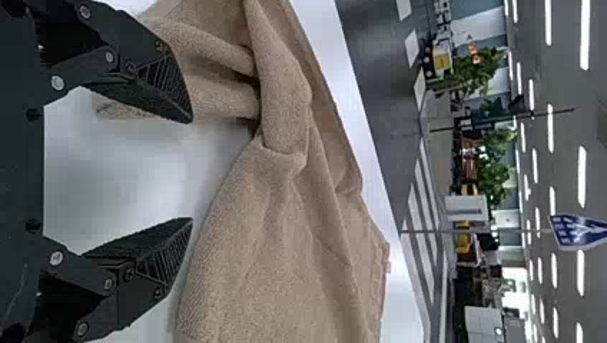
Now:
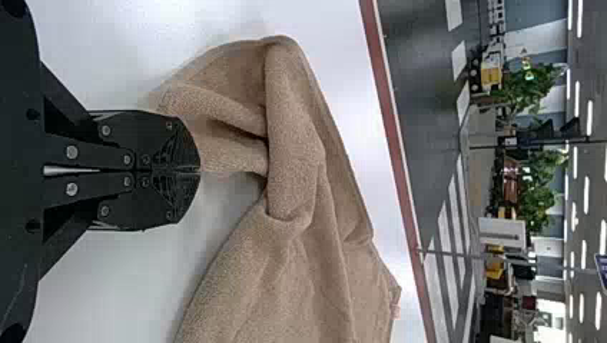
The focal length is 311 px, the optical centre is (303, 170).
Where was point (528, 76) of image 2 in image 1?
[476, 60]
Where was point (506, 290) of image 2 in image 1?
[474, 262]
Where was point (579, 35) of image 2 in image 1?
[515, 20]
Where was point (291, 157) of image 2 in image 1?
[283, 90]
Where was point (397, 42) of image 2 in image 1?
[354, 32]
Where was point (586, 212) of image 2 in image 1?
[536, 181]
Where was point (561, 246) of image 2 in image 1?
[518, 216]
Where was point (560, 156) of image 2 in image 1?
[510, 133]
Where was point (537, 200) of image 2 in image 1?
[494, 175]
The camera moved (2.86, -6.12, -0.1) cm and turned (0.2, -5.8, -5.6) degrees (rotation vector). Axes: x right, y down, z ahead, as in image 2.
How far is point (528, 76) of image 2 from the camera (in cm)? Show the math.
Same point in image 1: (476, 60)
Lens distortion: small
Corrected for the turn = (476, 60) rotated by (-0.2, 5.8, 5.6) degrees = (530, 74)
Parallax in x = 530 - 528 = 2 px, too small to triangulate
Estimated depth ~ 766.9 cm
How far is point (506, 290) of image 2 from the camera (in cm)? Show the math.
Same point in image 1: (474, 262)
Lens distortion: small
Corrected for the turn = (474, 262) rotated by (-0.2, 5.8, 5.6) degrees = (507, 288)
Parallax in y = 288 - 290 = -2 px, too small to triangulate
Estimated depth ~ 765.5 cm
